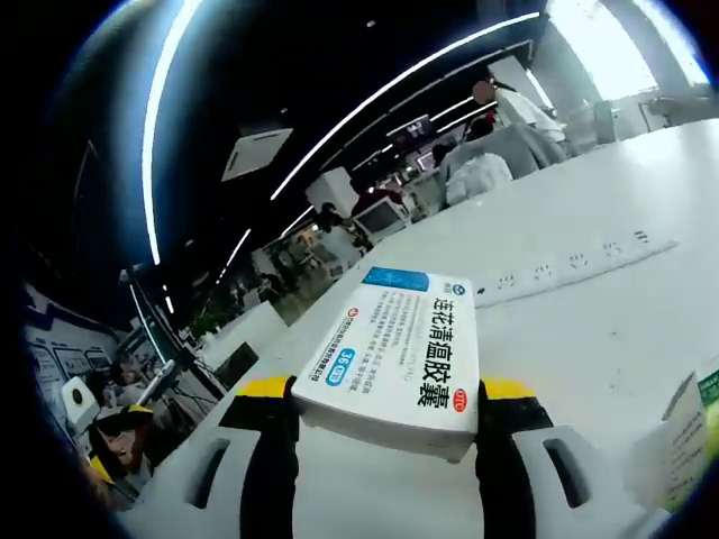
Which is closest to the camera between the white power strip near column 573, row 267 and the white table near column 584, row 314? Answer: The white table.
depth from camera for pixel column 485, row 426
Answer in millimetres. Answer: About 66 millimetres.
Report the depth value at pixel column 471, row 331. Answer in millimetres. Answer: About 121 millimetres.
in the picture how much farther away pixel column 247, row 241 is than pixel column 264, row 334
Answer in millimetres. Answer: About 3019 millimetres.
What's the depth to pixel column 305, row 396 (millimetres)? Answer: About 84 millimetres.
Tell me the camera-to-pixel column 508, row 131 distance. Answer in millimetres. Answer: About 808 millimetres.
